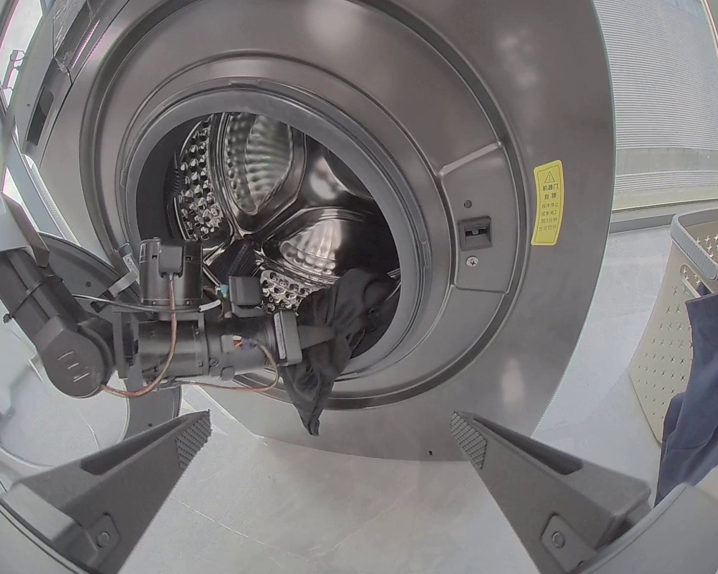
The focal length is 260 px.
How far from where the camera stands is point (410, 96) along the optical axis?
4.82 inches

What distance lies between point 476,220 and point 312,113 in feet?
0.40

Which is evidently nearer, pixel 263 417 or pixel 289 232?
pixel 263 417

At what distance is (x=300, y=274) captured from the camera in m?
0.56

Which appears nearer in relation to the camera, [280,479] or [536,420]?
[536,420]

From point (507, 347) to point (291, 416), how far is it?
363mm

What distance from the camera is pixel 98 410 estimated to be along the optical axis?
0.21 meters

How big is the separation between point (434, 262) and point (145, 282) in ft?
0.74

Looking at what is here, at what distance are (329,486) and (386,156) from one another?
57.9 cm

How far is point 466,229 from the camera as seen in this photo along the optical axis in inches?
6.55

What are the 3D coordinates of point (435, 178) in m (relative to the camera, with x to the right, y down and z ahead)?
(0.049, -0.067, 0.152)

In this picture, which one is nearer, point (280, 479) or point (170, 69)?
point (170, 69)

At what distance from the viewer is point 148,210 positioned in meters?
0.22

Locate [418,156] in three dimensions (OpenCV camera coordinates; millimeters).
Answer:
(37, -79, 145)

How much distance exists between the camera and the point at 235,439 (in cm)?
57.6

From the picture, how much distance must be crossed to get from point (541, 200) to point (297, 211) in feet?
1.45

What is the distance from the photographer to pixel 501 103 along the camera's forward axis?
11.1 cm

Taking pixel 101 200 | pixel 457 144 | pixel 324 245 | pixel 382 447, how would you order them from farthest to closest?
pixel 324 245 → pixel 382 447 → pixel 101 200 → pixel 457 144

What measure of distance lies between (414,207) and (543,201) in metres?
0.08

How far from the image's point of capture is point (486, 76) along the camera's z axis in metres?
0.10

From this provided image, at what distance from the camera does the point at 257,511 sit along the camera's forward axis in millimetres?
415

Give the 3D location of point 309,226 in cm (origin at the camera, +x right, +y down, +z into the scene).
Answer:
(-10.1, -12.6, 51.9)

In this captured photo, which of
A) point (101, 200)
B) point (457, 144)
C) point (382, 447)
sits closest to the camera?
point (457, 144)
